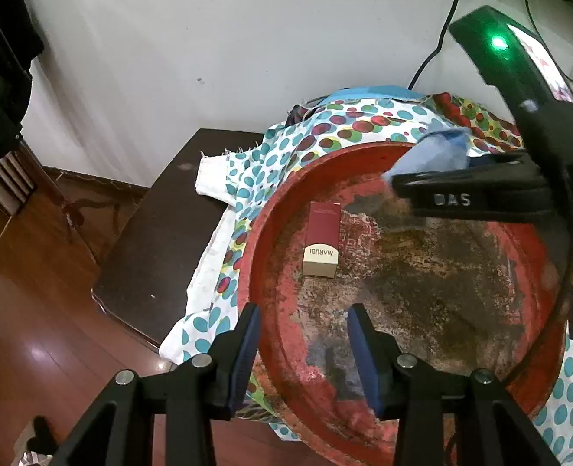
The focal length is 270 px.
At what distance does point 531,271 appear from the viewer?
201 mm

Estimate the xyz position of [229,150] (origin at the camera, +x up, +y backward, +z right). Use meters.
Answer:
(0.185, -0.569, -0.130)

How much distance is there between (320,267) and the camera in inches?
8.52

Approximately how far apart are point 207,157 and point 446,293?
52.7 cm

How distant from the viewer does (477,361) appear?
16.9 centimetres

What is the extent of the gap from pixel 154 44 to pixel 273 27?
0.313 m

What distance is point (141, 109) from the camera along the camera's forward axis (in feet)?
2.158

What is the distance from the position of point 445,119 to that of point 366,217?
0.815 feet

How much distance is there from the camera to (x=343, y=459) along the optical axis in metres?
0.119

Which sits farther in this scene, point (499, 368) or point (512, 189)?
point (499, 368)

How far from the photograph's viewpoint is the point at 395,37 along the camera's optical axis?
12.39 inches

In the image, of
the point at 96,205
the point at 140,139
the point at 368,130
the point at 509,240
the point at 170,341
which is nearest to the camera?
the point at 509,240

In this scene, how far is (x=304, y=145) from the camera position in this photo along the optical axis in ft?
1.083

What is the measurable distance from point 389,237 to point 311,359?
0.138 m

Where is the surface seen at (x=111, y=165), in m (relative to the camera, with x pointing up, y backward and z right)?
(0.315, -1.014, -0.818)

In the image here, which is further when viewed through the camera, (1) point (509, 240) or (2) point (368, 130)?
(2) point (368, 130)

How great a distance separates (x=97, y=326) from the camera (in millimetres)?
849

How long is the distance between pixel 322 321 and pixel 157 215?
411 mm

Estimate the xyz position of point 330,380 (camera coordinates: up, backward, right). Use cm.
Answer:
(-11.4, -18.2, 3.2)

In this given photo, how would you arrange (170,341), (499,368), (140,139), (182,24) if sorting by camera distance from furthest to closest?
1. (140,139)
2. (182,24)
3. (170,341)
4. (499,368)

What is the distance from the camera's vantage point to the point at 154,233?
1.511ft

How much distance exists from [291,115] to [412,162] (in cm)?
30.5

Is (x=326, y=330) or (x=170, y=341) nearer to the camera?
(x=326, y=330)
